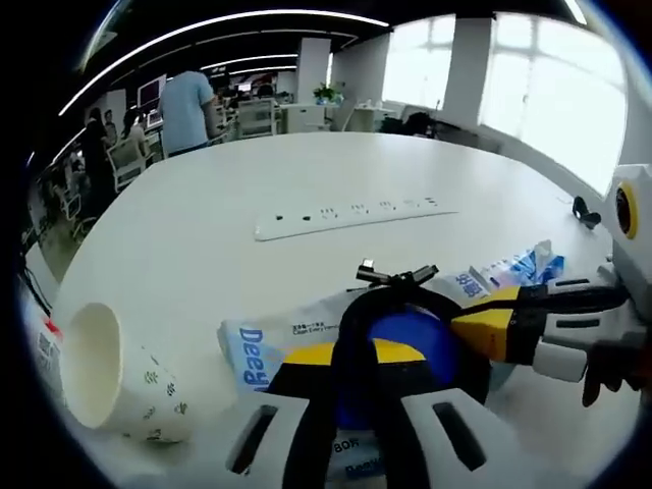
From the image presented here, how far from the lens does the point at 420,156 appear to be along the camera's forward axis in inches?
21.47

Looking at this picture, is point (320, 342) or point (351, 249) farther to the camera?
point (351, 249)

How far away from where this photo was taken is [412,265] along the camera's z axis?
208mm

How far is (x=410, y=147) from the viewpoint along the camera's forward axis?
2.062 ft

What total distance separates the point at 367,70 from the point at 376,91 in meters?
0.71

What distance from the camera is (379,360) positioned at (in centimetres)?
8.2

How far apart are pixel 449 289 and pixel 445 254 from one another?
0.218 feet

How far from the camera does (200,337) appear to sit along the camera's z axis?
5.00 inches

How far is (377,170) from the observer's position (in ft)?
1.32

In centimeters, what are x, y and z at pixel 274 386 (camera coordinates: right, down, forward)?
(-2.7, 5.0, 6.5)

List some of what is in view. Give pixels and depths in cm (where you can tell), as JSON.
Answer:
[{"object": "wipes packet", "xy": [269, 341], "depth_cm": 12.4}, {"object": "black cable", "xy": [357, 317]}, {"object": "blue disc", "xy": [406, 341]}]

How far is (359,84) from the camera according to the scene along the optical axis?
152.85 inches

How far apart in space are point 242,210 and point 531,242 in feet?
1.50

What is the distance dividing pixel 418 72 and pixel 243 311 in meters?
3.93

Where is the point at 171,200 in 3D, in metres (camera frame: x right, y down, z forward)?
(-0.316, -0.092, 0.282)

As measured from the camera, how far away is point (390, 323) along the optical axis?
145 mm

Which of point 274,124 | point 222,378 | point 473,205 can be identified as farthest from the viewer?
point 274,124

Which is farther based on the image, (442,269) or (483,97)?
(483,97)
